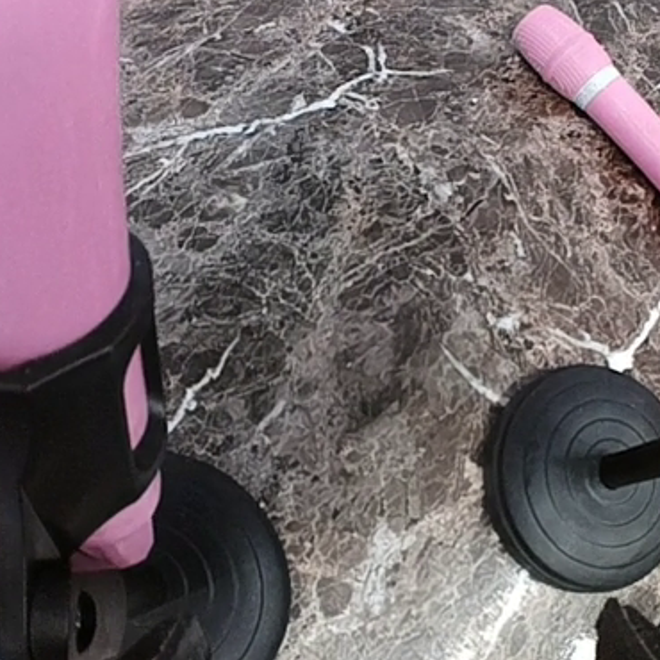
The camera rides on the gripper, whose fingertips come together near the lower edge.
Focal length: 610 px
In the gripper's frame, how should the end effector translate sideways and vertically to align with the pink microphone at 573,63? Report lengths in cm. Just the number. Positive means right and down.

11.3, -9.5

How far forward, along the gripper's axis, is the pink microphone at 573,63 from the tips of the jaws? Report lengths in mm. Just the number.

323

